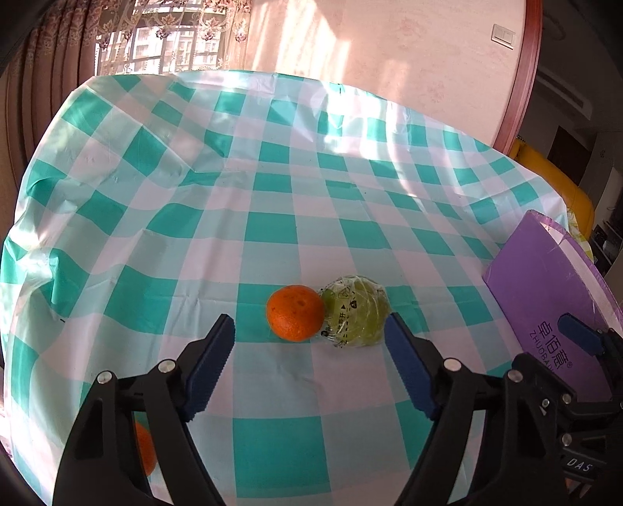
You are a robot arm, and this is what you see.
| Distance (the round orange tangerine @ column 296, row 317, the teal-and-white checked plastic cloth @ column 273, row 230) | 0.135 m |
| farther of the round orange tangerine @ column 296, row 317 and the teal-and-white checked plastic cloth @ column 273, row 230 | the teal-and-white checked plastic cloth |
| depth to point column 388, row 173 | 0.466 m |
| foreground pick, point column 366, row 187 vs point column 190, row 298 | point column 190, row 298 |
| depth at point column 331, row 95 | 0.447 m |
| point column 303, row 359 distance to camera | 0.163 m |
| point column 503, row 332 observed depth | 0.210 m |
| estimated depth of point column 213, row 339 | 0.086 m |
